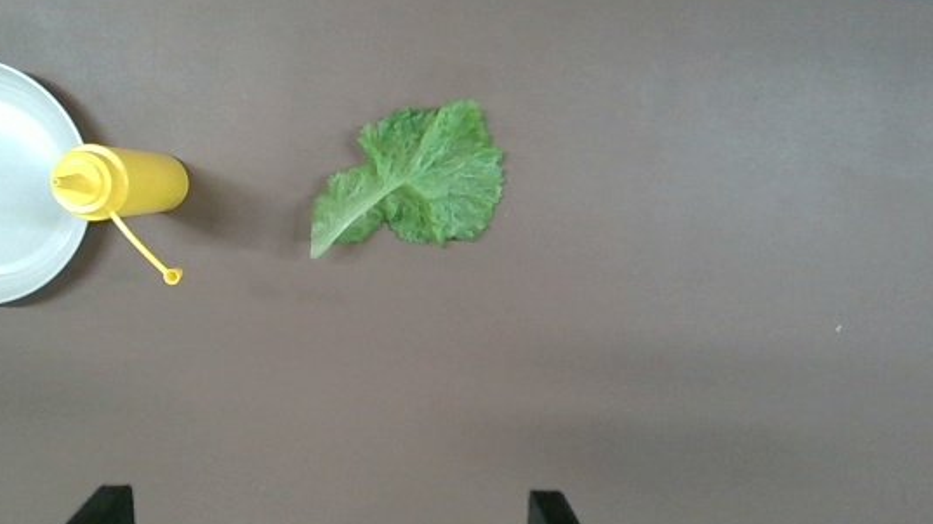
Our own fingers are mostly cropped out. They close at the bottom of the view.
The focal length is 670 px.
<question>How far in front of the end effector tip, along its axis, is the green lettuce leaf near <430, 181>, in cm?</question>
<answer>The green lettuce leaf near <430, 181>: 38.1 cm.</answer>
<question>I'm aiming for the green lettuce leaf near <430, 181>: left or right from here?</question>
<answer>Going by the photo, right.</answer>
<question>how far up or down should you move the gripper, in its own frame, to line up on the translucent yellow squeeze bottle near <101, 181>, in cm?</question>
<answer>The gripper's vertical error to the translucent yellow squeeze bottle near <101, 181>, expressed in its own frame, is 8.0 cm up.</answer>
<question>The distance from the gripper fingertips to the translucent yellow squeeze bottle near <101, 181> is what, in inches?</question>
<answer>Around 12.1 in to the translucent yellow squeeze bottle near <101, 181>.</answer>
